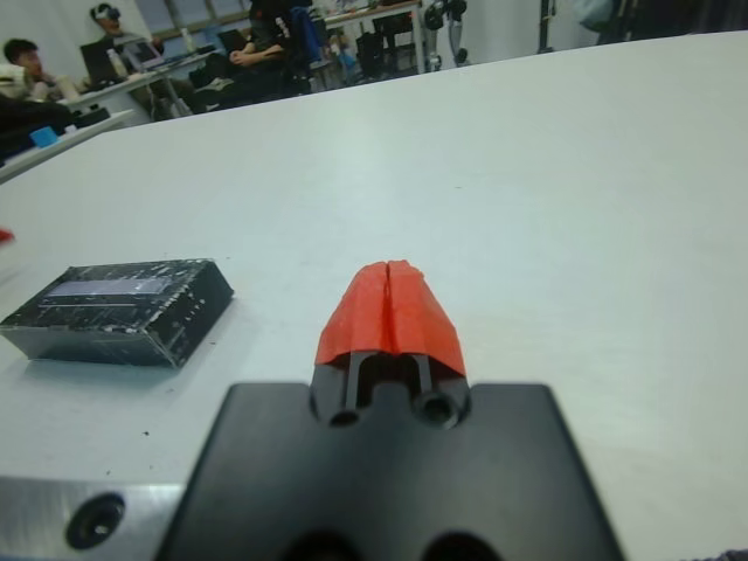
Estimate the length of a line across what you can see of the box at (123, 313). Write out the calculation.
Actual span: about 11.6 cm
Edges: (13, 313), (220, 313)
Span in pixels = 220 - 13 = 207 px
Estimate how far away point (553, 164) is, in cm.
24.6
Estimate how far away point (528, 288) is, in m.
0.159
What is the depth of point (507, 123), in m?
0.325
